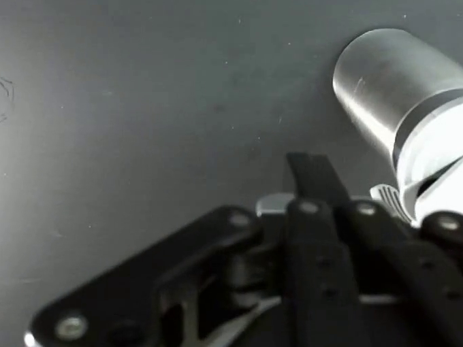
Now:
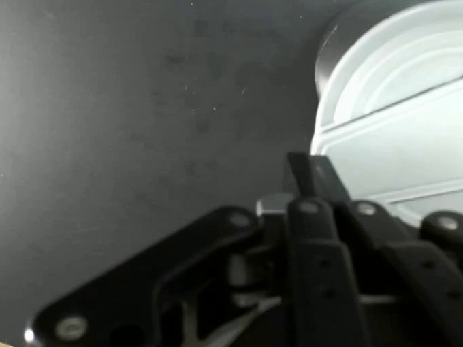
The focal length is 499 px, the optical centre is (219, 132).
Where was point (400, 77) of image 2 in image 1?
[448, 152]
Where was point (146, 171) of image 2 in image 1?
[211, 197]
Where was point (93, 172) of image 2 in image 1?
[167, 207]
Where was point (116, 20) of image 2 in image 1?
[165, 86]
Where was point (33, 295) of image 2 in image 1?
hidden
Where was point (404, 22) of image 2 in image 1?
[446, 123]
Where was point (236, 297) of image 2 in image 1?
on the gripper
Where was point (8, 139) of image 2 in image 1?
[89, 196]
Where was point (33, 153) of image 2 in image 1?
[112, 203]
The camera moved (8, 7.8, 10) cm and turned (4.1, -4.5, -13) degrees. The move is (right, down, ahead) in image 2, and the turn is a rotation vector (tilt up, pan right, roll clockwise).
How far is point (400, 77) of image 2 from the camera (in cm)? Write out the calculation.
Same point in image 1: (448, 152)
Lens distortion: small
With the camera's turn undone = (448, 152) rotated by (-4.1, 4.5, 13) degrees = (484, 247)
Parallax in y = 247 - 77 = 170 px
Pixels from centre = 247 - 132 = 115 px
Depth = (focal length × move down - pixels from centre × move ahead) / parallax = (499 × 7.8 - 115 × 10) / 170 = (3892.2 - 1150) / 170 = 2742.2 / 170 = 16.1 cm
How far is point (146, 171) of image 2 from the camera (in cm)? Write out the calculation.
Same point in image 1: (211, 197)
Lens distortion: small
With the camera's turn undone = (211, 197) rotated by (-4.1, 4.5, 13) degrees = (231, 234)
Parallax in x = 231 - 146 = 85 px
Pixels from centre = 231 - 219 = 12 px
Depth = (focal length × move right - pixels from centre × move ahead) / parallax = (499 × 8 - 12 × 10) / 85 = (3992 - 120) / 85 = 3872 / 85 = 45.6 cm
